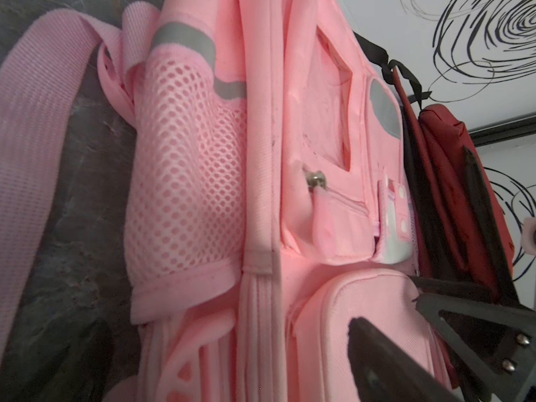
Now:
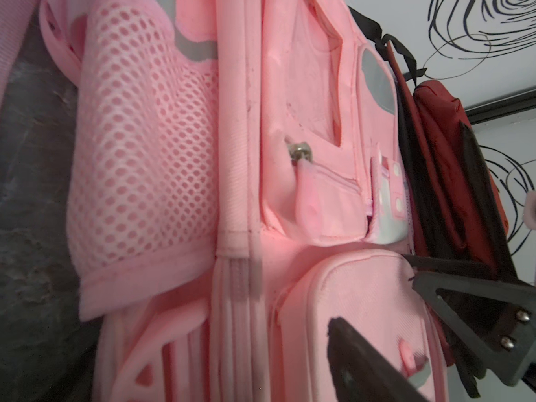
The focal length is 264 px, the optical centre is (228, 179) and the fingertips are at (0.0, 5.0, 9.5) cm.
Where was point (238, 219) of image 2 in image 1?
[264, 241]
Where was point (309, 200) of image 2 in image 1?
[324, 224]
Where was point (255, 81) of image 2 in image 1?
[278, 118]
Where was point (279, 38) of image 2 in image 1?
[298, 78]
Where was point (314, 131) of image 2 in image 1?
[326, 157]
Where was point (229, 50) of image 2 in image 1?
[257, 92]
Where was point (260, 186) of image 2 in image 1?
[280, 210]
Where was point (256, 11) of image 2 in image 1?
[280, 57]
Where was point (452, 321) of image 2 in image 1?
[455, 343]
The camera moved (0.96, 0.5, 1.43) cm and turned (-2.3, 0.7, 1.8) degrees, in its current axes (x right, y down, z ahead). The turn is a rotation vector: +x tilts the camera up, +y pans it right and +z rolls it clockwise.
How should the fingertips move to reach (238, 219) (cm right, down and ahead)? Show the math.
In image 1: (264, 241)
Lens distortion: small
Corrected for the turn = (264, 241) rotated by (2.3, -0.7, -1.8) degrees = (262, 229)
Shift in x = 262 − 238 = 24 px
Pixels from centre = 262 − 228 = 34 px
Depth = (focal length × move right − pixels from centre × move ahead) / shift = (264 × 0.96 − 34 × 1.43) / 24 = (253.44 − 48.62) / 24 = 204.82 / 24 = 8.5 cm
Right of the camera = (x − centre x) × depth / focal length = (238 − 228) × 8.5 / 264 = 0.3 cm
Down from the camera = (y − centre y) × depth / focal length = (219 − 179) × 8.5 / 264 = 1.3 cm
From the fingertips = (right, down, depth) − fingertips = (0.3, 1.3, 8.5) − (0.0, 5.0, 9.5) = (0.3, -3.7, -1.0) cm
Between the fingers? no
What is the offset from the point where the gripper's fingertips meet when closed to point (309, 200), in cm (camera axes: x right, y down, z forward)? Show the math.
In image 1: (324, 224)
Lens distortion: small
Corrected for the turn = (324, 224) rotated by (2.3, -0.7, -1.8) degrees = (321, 210)
Shift in x = 321 − 309 = 12 px
Pixels from centre = 321 − 228 = 93 px
Depth = (focal length × move right − pixels from centre × move ahead) / shift = (264 × 0.96 − 93 × 1.43) / 12 = (253.44 − 132.99) / 12 = 120.45 / 12 = 10.0 cm
Right of the camera = (x − centre x) × depth / focal length = (309 − 228) × 10.0 / 264 = 3.1 cm
Down from the camera = (y − centre y) × depth / focal length = (200 − 179) × 10.0 / 264 = 0.8 cm
From the fingertips = (right, down, depth) − fingertips = (3.1, 0.8, 10.0) − (0.0, 5.0, 9.5) = (3.1, -4.2, 0.5) cm
Between the fingers? no
